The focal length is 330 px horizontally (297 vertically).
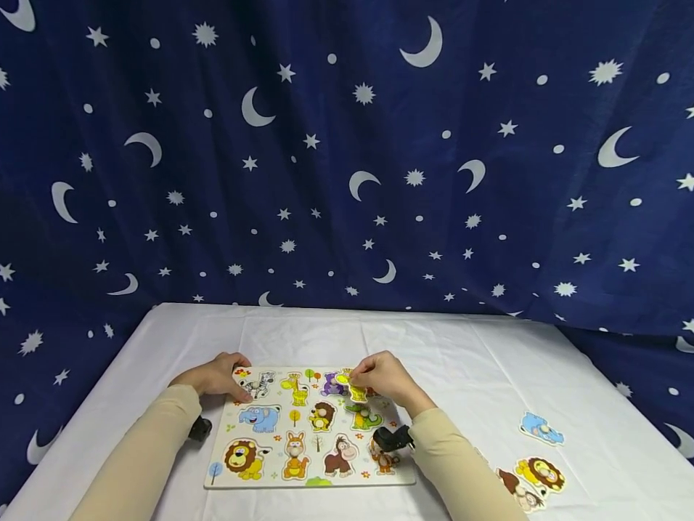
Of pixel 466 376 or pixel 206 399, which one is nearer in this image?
pixel 206 399

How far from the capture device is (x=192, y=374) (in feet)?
1.607

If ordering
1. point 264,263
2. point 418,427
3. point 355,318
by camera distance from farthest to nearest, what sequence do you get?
point 355,318
point 264,263
point 418,427

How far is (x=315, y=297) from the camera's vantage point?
815 millimetres

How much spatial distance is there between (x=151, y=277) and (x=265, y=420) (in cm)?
43.3

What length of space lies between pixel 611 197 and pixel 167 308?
0.915m

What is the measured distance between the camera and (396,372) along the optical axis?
20.56 inches

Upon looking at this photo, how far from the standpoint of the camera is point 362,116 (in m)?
0.550

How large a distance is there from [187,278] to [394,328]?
19.55 inches

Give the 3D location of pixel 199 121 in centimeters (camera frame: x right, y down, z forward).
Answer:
(-25.3, -26.3, 56.0)

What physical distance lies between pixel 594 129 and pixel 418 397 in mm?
523

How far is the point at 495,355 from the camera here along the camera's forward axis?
0.747 m

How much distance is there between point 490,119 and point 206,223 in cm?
56.4

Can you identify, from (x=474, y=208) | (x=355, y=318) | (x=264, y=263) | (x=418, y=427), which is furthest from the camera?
(x=355, y=318)

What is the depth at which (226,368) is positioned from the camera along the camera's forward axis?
55.3 cm

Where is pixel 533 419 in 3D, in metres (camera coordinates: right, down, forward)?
(0.327, 0.311, 0.603)

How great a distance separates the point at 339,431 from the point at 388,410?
0.098 meters

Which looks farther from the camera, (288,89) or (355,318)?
(355,318)

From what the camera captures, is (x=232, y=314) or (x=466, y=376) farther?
(x=232, y=314)

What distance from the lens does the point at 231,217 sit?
67.1 cm

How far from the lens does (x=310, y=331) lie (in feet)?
2.491

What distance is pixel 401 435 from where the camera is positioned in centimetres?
47.8

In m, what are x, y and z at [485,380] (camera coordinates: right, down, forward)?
(0.276, 0.266, 0.680)
